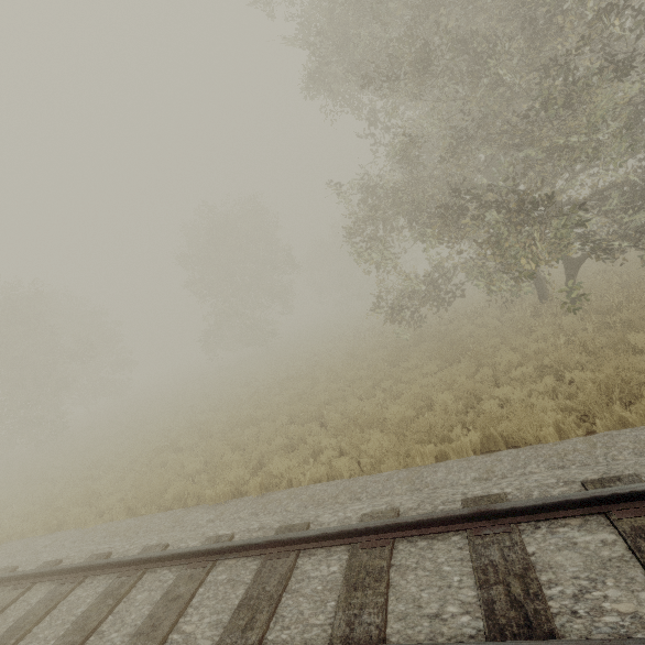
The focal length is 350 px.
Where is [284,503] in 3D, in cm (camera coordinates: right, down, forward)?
(-70, 332, 651)

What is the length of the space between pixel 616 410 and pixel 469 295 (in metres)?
17.7

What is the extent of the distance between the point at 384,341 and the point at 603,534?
1472 centimetres

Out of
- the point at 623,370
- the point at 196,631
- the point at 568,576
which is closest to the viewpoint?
the point at 568,576

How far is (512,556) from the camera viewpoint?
11.9 ft

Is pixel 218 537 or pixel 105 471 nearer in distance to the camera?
pixel 218 537

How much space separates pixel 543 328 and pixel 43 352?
30.7 meters

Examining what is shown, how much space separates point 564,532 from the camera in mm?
3739

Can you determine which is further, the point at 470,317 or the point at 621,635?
the point at 470,317

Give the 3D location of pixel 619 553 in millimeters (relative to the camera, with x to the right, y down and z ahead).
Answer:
(2744, 2133, 3328)

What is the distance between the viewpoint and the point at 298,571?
4527 mm

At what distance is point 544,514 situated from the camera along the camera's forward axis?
3.93 meters

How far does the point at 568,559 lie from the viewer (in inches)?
135

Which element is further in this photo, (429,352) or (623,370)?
(429,352)

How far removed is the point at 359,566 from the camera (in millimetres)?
4188

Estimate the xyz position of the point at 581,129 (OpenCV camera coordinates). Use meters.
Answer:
(5.77, -4.30, 7.82)

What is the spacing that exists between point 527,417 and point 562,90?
6768 millimetres

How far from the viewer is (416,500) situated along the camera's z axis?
16.6 ft

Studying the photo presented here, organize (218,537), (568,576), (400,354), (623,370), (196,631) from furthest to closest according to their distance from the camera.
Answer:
(400,354) → (623,370) → (218,537) → (196,631) → (568,576)

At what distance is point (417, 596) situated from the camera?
143 inches

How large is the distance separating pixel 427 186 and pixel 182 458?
12.6 meters

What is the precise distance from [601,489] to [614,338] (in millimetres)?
6344

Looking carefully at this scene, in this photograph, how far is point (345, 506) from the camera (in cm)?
560
